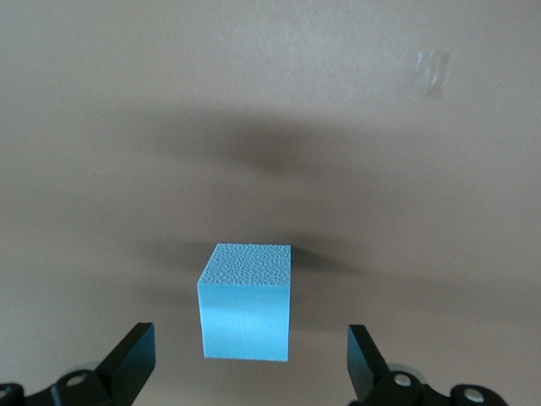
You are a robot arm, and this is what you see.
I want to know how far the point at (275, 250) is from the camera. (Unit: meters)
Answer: 0.256 m
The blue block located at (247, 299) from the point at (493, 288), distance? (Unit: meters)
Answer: 0.202 m
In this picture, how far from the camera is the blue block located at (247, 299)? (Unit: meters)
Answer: 0.212 m
